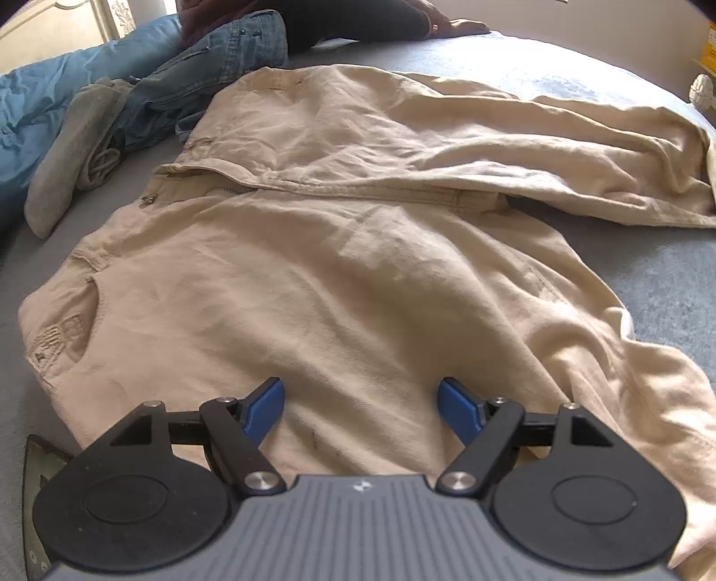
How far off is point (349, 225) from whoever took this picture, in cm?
19.1 centimeters from the camera.

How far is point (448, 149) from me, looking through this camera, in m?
Point (448, 149) sits about 0.217 meters away.

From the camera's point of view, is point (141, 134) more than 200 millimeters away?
Yes.

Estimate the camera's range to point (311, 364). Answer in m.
About 0.158 meters from the camera.

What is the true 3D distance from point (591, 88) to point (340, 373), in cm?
Somewhere around 57.5 centimeters.

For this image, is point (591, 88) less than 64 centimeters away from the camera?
Yes.

